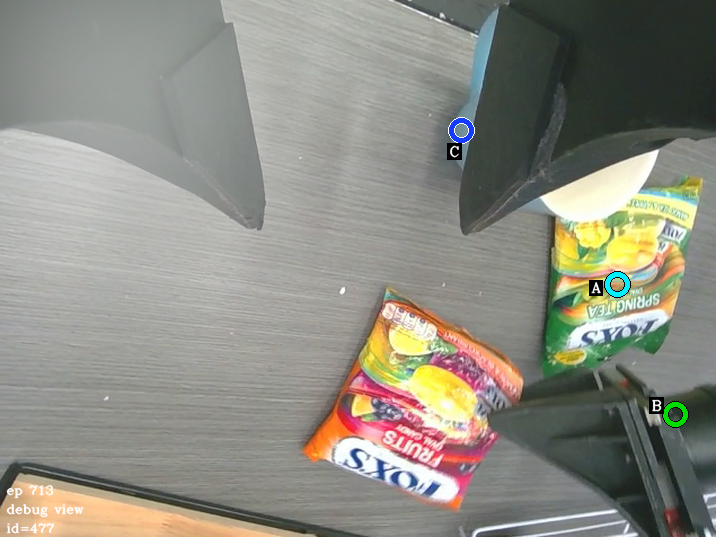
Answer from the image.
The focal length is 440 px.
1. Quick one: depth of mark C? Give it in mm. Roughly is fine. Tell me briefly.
Approximately 285 mm.
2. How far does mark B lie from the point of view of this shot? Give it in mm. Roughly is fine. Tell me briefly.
I'd say 264 mm.
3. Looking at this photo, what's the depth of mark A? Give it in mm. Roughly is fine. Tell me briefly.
It's about 356 mm away.
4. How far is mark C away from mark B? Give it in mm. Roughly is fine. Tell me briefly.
About 218 mm apart.
